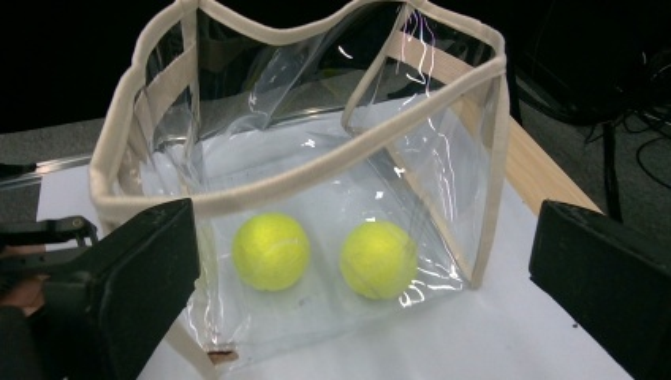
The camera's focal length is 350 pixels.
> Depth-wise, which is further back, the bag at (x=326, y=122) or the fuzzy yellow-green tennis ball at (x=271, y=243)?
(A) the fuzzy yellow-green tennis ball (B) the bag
(B)
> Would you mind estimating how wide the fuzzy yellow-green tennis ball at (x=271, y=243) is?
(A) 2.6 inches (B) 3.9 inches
(A)
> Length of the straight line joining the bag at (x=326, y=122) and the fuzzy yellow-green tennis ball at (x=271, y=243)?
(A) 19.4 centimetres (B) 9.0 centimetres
(A)
